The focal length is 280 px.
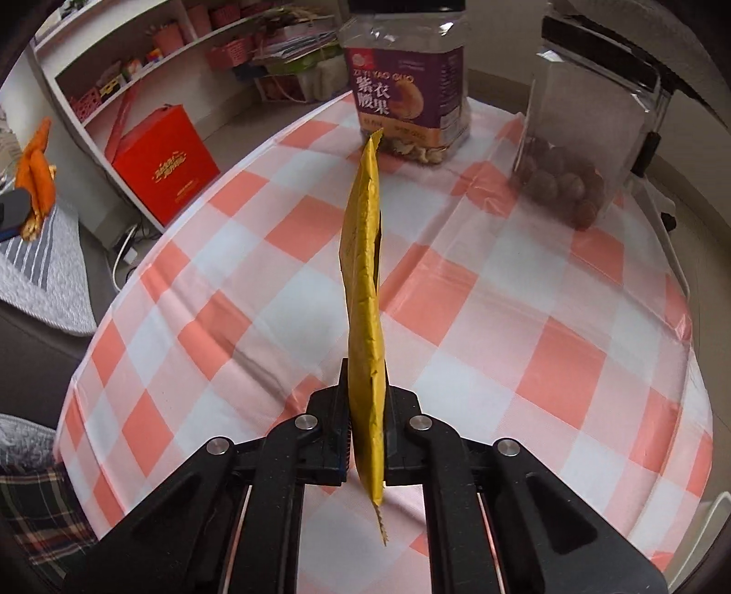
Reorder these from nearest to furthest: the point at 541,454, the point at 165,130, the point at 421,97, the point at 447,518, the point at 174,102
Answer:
the point at 447,518 < the point at 541,454 < the point at 421,97 < the point at 165,130 < the point at 174,102

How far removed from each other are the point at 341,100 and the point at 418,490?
442 mm

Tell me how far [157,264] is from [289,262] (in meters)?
0.17

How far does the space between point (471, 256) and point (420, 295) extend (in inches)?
1.85

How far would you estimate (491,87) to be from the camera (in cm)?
78.0

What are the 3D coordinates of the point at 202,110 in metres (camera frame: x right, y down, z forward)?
(-0.716, -0.822, 0.891)

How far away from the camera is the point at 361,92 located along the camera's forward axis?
0.20 m

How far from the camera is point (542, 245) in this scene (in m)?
0.18

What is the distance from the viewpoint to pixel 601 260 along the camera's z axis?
168 millimetres

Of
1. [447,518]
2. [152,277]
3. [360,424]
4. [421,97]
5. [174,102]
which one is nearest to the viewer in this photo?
[447,518]

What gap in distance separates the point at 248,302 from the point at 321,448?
0.15 m

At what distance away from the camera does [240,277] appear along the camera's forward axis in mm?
212

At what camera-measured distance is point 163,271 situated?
0.23 metres

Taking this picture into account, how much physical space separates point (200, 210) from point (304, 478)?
0.977 ft

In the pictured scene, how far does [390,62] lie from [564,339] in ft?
0.76

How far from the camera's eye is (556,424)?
0.13 meters

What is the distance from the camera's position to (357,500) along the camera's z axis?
131mm

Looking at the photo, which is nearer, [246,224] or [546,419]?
[546,419]

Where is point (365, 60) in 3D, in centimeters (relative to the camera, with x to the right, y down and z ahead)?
(0.0, -18.5, 16.4)

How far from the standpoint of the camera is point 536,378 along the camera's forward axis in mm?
145

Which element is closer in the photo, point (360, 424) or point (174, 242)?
point (360, 424)

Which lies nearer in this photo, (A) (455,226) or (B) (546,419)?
(B) (546,419)

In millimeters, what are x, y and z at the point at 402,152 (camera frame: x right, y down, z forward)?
(34, -137, 242)
